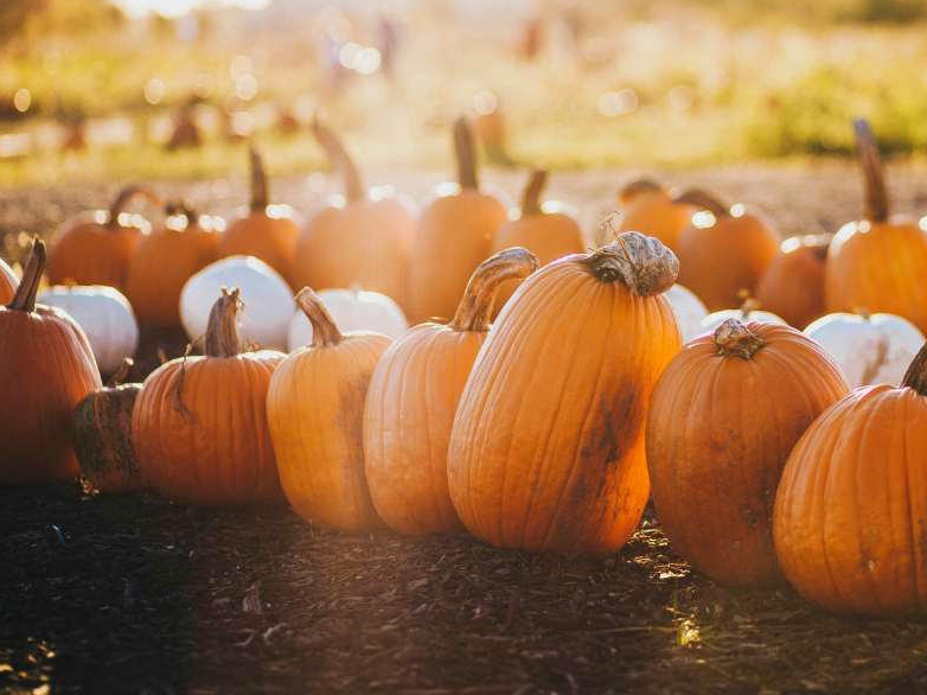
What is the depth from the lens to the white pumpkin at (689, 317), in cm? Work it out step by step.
Edge pixels: (674, 284), (694, 337)
Actual size parallel to the image plane ≈ 23.8 cm
Size in pixels = √((694 − 674)² + (337 − 284)²) = 57 px
Focal length ≈ 1330 px
Distance from the camera = focal length × actual size / size in pixels = 1330 × 23.8 / 57 = 555.3 cm
